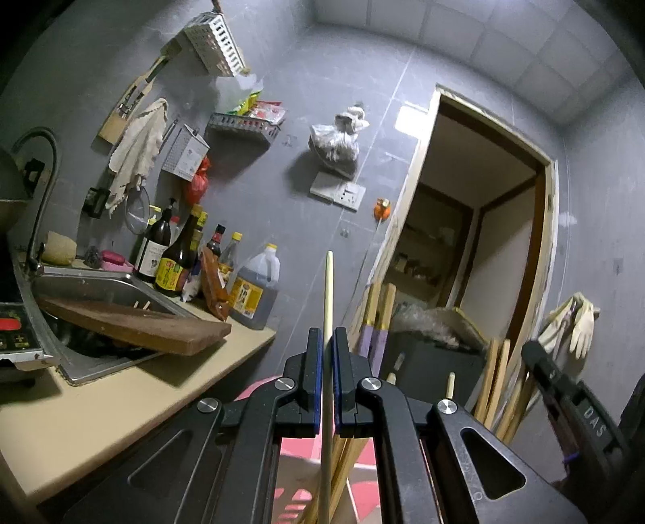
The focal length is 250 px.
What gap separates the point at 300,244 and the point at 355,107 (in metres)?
0.542

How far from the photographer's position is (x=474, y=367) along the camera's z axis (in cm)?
110.0

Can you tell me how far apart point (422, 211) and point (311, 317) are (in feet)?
5.765

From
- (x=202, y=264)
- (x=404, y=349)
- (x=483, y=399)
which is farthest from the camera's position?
(x=404, y=349)

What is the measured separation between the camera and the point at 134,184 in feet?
1.620

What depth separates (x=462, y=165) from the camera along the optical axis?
1.596 meters

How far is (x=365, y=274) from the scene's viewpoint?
30.55 inches

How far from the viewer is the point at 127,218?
0.551m

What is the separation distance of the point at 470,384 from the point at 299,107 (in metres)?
1.584

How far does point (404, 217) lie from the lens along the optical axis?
797 mm

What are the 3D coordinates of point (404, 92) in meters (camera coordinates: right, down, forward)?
(0.344, -0.767, 0.810)

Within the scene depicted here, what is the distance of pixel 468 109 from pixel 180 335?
132.5cm

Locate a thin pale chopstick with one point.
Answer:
(329,290)

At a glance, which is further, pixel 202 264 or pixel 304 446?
pixel 202 264

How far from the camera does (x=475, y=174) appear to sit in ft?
5.294

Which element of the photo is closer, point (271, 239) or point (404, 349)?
point (271, 239)

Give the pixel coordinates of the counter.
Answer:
(121, 406)

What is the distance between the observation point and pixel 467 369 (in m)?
1.098

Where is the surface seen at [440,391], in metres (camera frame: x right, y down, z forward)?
(0.604, 0.622, 1.079)
